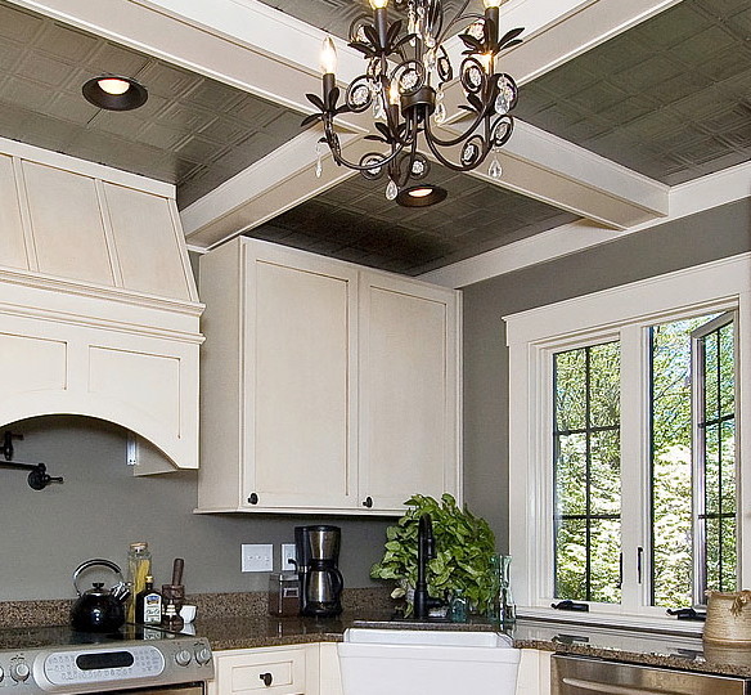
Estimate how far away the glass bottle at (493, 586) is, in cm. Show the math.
Edge pixels: (494, 552), (492, 618)
True span ~ 26.0 cm
Span in the image = sqrt((494 - 492)**2 + (618 - 552)**2) = 66 px
Focal length ~ 980 px
Distance from the camera = focal length * true span / span in the image = 980 * 26.0 / 66 = 386.1 cm
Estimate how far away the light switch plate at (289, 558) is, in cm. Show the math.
Edge pixels: (288, 542), (288, 571)
True span ~ 11.5 cm
Span in the image = 571 - 542 = 29 px
Distance from the camera = focal length * true span / span in the image = 980 * 11.5 / 29 = 388.6 cm
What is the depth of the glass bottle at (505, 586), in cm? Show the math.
Edge pixels: (507, 555), (507, 623)
True span ~ 26.8 cm
Span in the image = 623 - 555 = 68 px
Distance from the camera = focal length * true span / span in the image = 980 * 26.8 / 68 = 386.2 cm
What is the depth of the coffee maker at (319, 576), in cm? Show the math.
Edge pixels: (317, 524), (321, 617)
True span ~ 36.8 cm
Span in the image = sqrt((321 - 317)**2 + (617 - 524)**2) = 93 px
Distance from the camera = focal length * true span / span in the image = 980 * 36.8 / 93 = 387.8 cm
